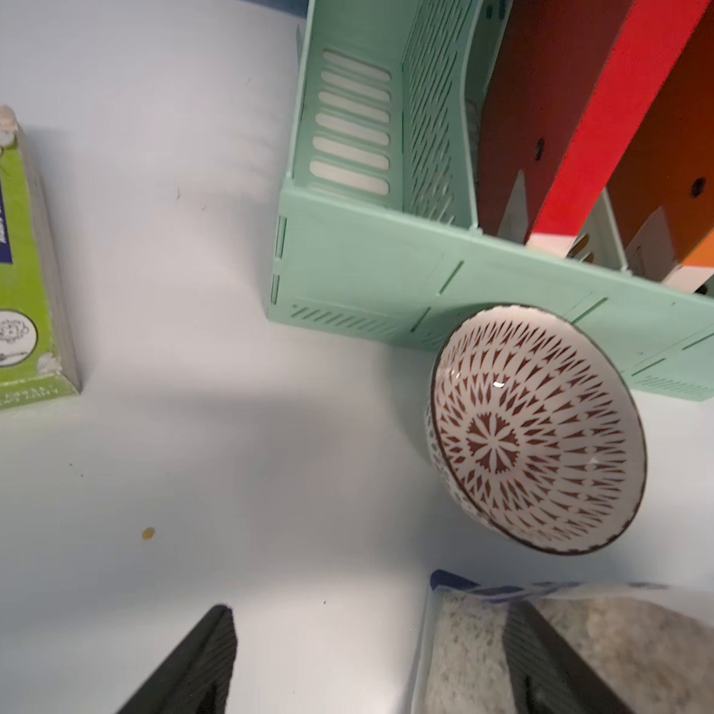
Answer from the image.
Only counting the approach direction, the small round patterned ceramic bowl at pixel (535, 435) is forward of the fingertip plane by thirteen centimetres.
